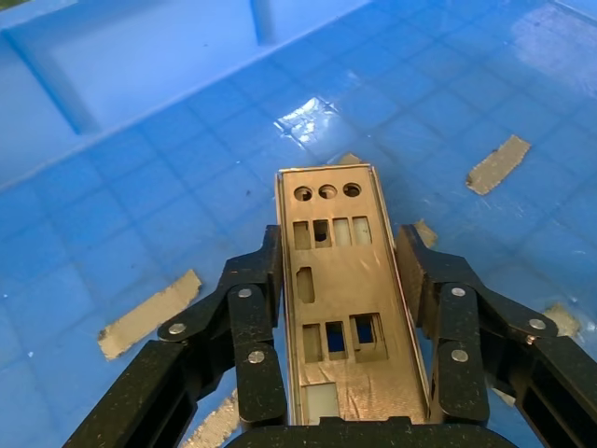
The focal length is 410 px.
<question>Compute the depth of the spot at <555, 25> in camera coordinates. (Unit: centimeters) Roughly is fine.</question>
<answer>27</answer>
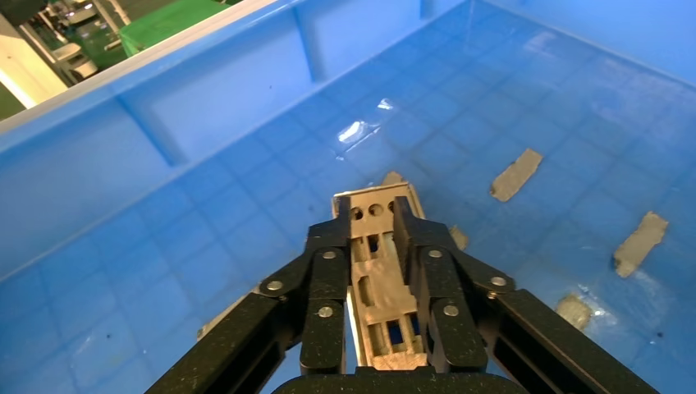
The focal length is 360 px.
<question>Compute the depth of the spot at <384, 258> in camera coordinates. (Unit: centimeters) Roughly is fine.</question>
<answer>17</answer>
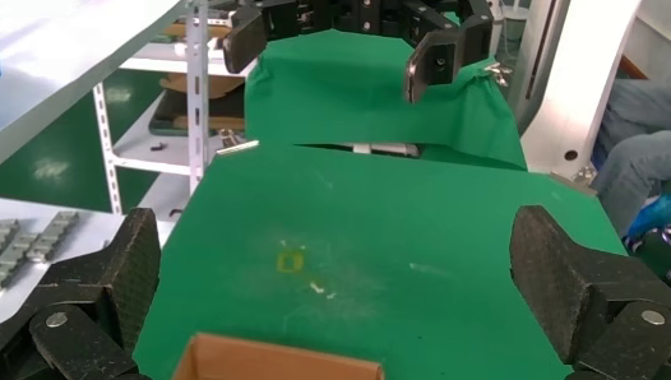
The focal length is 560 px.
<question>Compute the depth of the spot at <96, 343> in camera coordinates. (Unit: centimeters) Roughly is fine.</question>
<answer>9</answer>
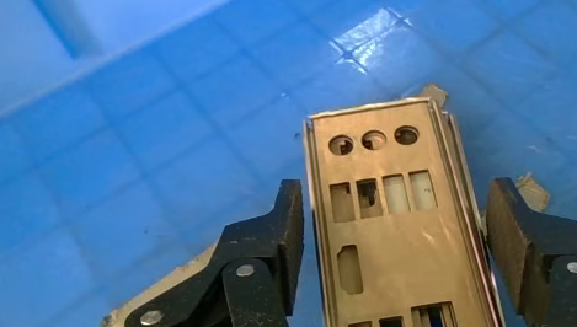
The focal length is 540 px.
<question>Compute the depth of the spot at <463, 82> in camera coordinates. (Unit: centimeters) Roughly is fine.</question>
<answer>21</answer>
